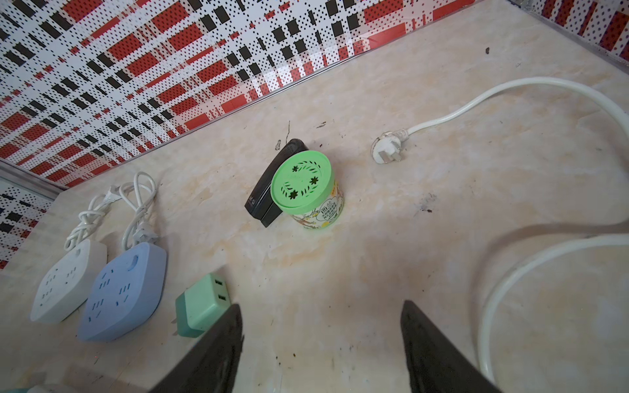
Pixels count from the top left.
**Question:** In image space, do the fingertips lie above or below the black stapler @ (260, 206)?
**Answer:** Below

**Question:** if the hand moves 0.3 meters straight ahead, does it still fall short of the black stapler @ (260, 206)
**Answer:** No

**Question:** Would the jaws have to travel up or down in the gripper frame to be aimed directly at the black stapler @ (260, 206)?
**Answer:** Down

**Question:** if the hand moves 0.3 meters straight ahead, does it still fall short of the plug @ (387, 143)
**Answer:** No

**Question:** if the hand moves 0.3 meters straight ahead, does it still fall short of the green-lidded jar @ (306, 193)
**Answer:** No

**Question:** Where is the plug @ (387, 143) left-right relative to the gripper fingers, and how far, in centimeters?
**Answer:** 7.8 centimeters right

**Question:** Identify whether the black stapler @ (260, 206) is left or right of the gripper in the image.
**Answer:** Left

